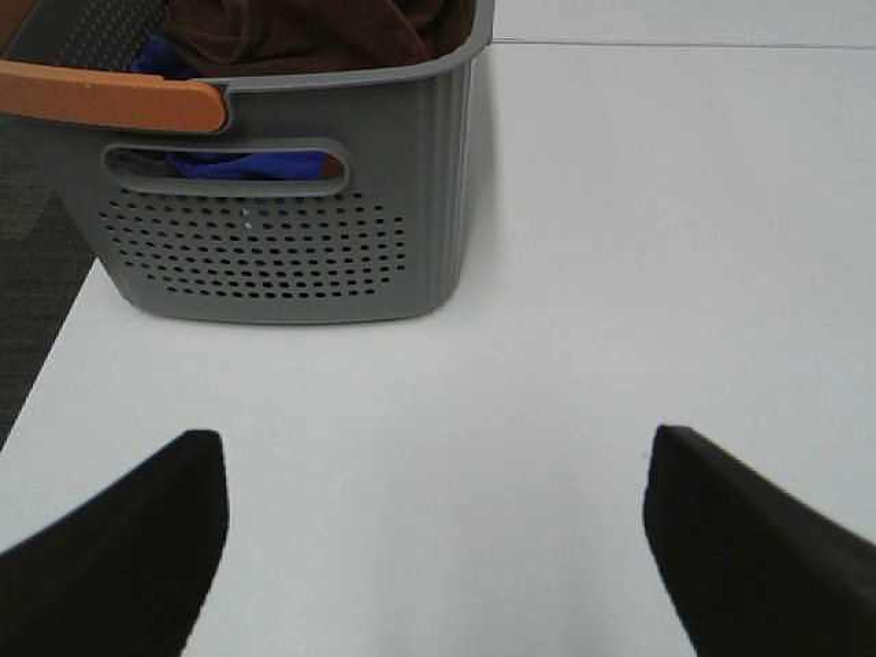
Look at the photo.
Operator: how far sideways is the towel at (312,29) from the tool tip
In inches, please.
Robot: Left 3.3 in
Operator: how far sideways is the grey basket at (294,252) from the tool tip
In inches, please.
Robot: Left 3.0 in
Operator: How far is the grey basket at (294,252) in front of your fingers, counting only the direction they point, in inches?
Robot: ~10.8 in
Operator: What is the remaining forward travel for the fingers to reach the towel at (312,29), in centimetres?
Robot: ~43.3 cm
